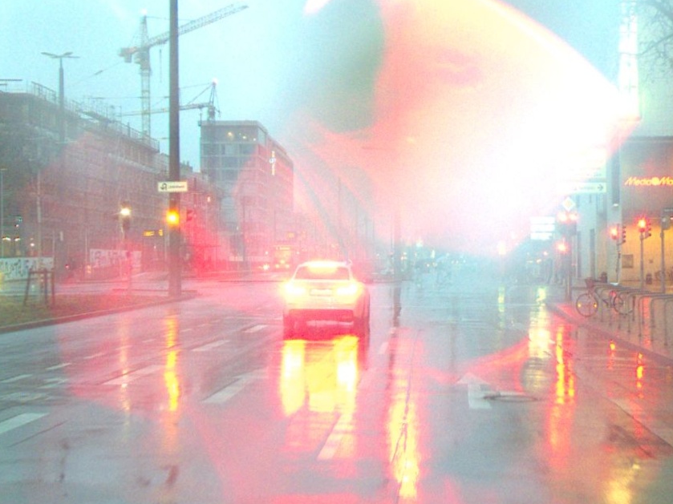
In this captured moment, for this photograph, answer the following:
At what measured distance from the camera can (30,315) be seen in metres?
33.1

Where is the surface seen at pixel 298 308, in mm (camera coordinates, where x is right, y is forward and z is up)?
(-821, 29155, -1197)

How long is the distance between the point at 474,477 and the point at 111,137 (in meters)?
18.8

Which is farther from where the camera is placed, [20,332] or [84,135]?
[84,135]

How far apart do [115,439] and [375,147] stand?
48.0ft

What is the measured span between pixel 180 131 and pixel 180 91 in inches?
56.8

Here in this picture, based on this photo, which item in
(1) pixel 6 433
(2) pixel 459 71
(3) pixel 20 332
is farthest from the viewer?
(2) pixel 459 71

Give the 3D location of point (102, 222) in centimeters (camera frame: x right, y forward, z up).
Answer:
(-888, 5105, 107)

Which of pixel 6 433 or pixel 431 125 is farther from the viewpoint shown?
pixel 431 125

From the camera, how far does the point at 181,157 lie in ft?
168

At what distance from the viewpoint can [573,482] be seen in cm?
5033

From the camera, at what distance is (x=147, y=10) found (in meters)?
50.7

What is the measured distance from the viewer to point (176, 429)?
51251mm

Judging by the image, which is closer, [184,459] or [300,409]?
[300,409]

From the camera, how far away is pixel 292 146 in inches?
2030

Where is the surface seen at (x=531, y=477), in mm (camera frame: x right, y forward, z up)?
(7655, 50439, -8495)

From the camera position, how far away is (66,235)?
1996 inches

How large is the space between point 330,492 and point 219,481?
43075 millimetres

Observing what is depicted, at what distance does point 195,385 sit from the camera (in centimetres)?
5151

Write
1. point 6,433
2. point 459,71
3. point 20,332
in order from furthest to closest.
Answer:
point 459,71, point 20,332, point 6,433

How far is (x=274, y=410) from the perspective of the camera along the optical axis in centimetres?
2891

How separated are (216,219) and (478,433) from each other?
13.0 meters

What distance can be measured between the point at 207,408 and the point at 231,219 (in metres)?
7.07
